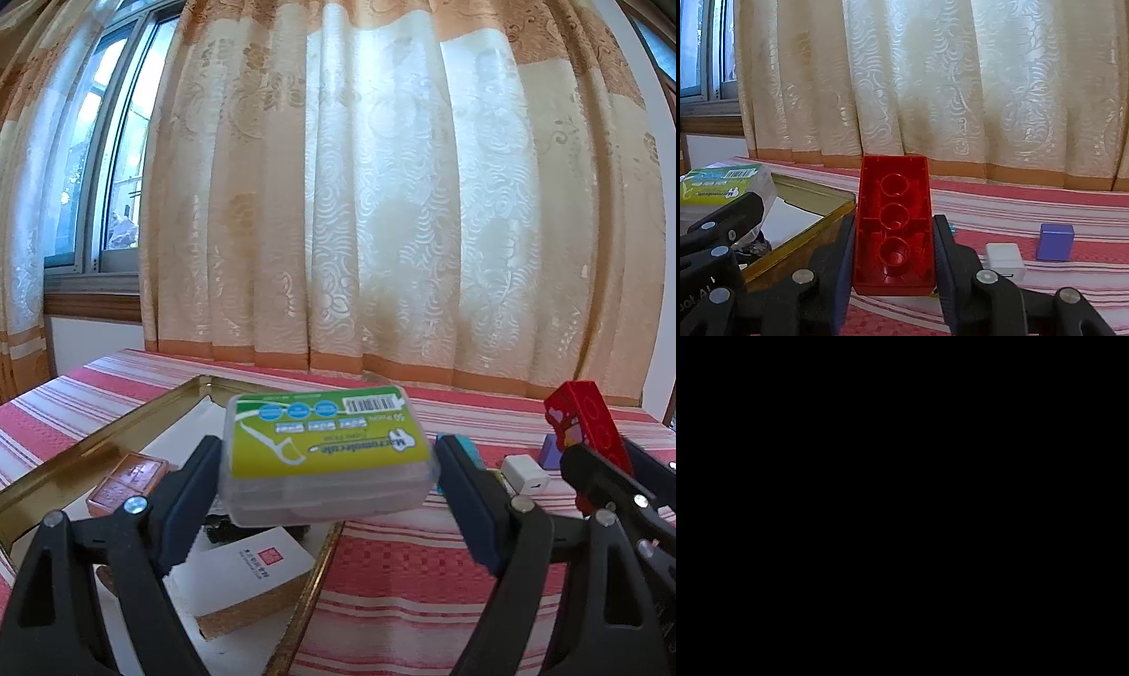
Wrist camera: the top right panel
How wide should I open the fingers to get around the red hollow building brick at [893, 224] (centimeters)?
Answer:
3.1 centimeters
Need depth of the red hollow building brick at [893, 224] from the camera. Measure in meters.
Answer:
0.116 meters
